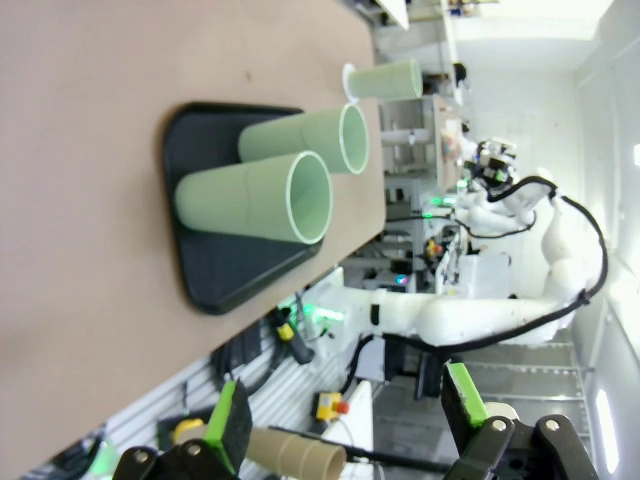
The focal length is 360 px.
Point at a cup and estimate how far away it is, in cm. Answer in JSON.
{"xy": [278, 197], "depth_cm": 30.5}
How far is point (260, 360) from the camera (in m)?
0.790
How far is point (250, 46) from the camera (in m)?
0.477
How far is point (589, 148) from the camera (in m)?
3.776
